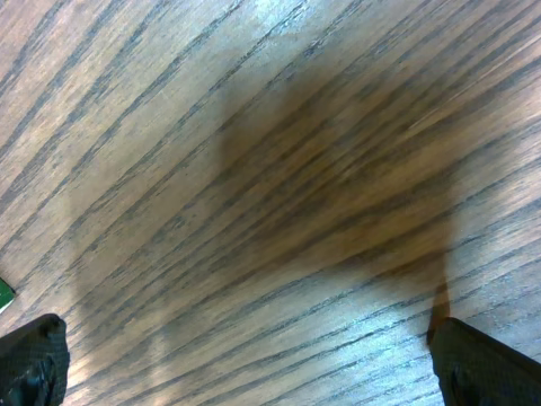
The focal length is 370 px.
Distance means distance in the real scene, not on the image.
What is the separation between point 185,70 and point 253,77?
0.016m

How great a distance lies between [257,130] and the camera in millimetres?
88

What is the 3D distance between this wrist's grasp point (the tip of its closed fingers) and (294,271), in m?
0.019

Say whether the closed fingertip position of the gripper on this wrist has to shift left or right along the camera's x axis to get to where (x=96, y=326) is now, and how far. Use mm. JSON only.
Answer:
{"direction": "left", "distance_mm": 51}

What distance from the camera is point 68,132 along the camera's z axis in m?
0.093

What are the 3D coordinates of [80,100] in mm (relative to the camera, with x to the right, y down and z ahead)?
(-48, -26, 90)

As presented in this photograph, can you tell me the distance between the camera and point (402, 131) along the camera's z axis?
0.277 ft

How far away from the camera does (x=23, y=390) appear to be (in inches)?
2.89

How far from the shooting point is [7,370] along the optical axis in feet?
0.224

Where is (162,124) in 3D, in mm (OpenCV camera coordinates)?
(-27, -19, 90)

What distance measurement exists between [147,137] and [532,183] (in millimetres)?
92

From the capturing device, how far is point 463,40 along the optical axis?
7.7 centimetres

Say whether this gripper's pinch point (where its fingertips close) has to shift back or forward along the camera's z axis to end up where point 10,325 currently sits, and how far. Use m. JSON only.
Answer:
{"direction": "forward", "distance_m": 0.020}

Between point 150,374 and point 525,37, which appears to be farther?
point 150,374

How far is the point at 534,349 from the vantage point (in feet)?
0.320

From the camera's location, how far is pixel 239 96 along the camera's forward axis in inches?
3.37

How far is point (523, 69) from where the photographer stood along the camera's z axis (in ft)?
0.256

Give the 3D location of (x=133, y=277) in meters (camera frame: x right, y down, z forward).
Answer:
(-0.040, 0.022, 0.104)

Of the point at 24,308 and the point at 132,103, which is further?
the point at 24,308

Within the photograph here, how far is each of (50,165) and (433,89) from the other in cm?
9.8

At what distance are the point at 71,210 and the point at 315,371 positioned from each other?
0.084 metres

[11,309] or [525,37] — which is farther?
[11,309]

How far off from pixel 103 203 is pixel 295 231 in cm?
5.3

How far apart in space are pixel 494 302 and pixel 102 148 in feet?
0.356

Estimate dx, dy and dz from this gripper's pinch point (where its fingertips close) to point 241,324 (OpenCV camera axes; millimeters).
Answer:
(-5, 0, 10)
